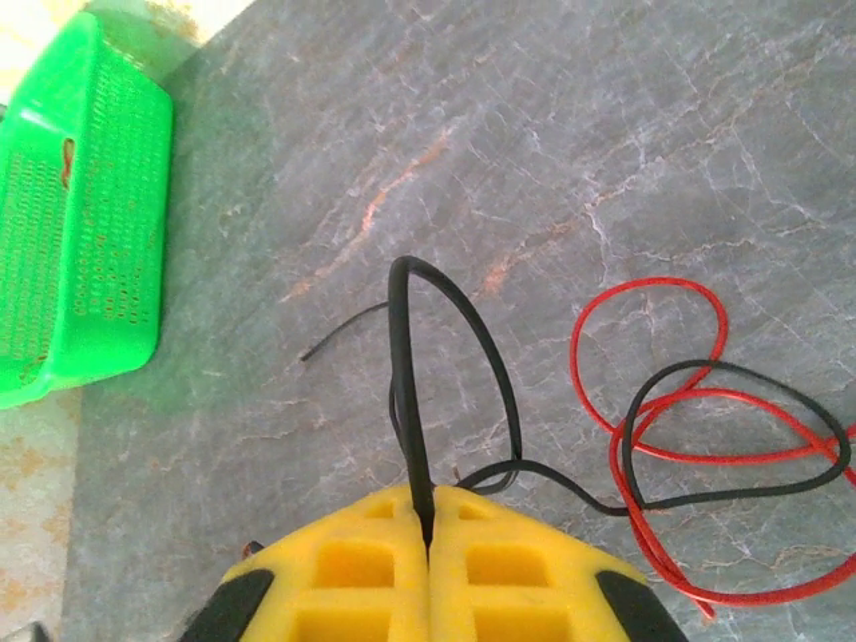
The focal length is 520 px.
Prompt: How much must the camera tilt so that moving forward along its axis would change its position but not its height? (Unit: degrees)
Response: 52

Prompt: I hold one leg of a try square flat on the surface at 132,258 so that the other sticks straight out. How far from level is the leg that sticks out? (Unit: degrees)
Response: 18

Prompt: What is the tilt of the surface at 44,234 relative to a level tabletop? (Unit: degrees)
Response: 81

